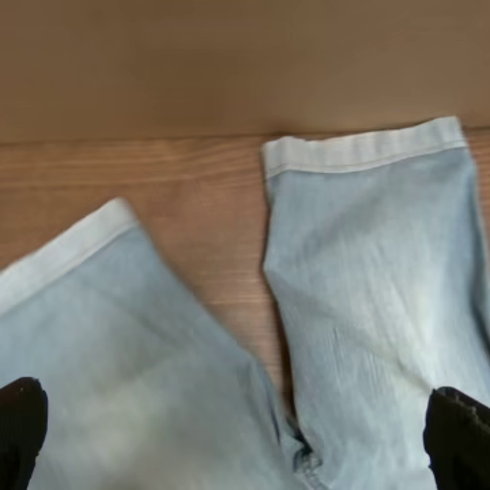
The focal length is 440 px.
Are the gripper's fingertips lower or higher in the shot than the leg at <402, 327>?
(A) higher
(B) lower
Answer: B
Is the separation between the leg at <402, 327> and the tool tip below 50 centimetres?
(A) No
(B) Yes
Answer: B
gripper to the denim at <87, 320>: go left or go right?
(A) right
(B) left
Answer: B
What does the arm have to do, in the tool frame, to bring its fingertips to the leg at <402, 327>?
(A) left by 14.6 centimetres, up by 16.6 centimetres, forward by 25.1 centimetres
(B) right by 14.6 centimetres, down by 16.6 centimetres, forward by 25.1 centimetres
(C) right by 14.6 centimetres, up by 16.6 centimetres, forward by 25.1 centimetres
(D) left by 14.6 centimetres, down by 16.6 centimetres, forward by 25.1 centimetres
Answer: B
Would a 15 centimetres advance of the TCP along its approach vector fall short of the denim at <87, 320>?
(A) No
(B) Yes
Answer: B
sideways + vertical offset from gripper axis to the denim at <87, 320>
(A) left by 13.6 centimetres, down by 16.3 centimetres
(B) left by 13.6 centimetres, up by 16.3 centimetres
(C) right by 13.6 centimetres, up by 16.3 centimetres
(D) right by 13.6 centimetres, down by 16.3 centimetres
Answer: A
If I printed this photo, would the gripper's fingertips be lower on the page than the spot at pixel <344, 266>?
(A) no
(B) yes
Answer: B
